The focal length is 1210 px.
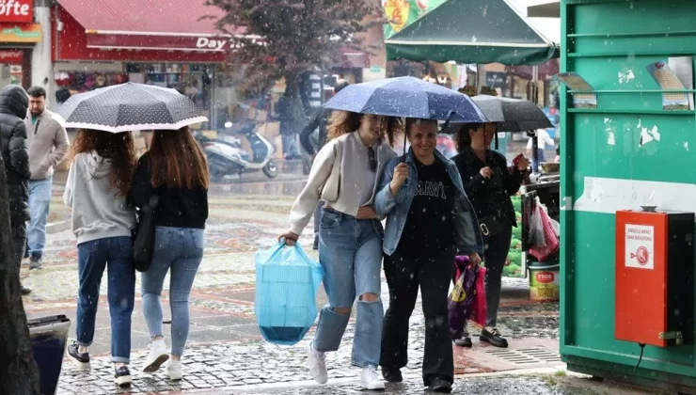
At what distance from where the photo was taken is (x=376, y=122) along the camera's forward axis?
24.7 ft

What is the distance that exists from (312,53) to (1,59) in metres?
8.01

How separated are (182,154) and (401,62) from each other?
97.0 ft

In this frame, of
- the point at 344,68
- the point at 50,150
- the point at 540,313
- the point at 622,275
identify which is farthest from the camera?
the point at 344,68

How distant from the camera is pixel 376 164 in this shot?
24.9ft

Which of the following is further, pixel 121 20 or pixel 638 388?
pixel 121 20

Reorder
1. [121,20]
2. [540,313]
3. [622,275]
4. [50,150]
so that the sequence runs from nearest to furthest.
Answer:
1. [622,275]
2. [540,313]
3. [50,150]
4. [121,20]

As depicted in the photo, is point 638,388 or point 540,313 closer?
point 638,388

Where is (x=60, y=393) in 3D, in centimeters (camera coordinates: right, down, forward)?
(-172, 117, 724)

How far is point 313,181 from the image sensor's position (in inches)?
295

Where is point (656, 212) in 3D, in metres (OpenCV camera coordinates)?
(1.82, 0.09, 7.14)

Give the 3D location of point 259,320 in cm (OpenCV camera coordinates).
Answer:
(-55, 76, 745)

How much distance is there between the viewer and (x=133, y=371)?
26.1 feet

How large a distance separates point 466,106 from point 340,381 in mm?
1930

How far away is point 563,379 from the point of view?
310 inches

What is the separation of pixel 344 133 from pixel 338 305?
1.09m

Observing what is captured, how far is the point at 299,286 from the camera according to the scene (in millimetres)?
7457

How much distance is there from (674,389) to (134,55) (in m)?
25.0

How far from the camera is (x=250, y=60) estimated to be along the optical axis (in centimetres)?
3178

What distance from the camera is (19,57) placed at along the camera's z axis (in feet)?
95.3

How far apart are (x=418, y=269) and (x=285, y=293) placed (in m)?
0.84

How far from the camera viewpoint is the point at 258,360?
27.5 ft

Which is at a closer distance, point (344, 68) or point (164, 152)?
point (164, 152)
